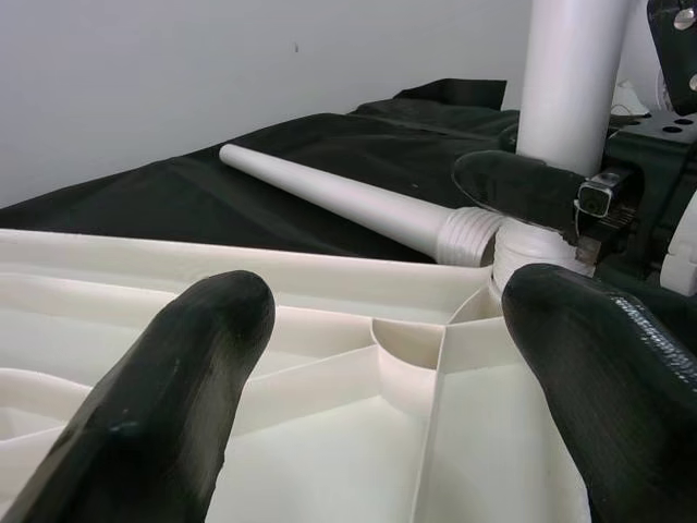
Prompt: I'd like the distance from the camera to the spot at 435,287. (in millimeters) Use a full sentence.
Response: The spot at 435,287 appears at a camera distance of 244 millimeters.

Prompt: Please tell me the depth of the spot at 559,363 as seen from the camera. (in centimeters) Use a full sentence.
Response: The estimated depth of the spot at 559,363 from the camera is 8.0 centimeters.

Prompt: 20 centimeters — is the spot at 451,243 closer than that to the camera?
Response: No.

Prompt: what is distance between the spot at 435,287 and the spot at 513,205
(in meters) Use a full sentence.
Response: The distance separating the spot at 435,287 and the spot at 513,205 is roughly 0.074 meters.

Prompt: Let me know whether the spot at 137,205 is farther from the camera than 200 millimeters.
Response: Yes.

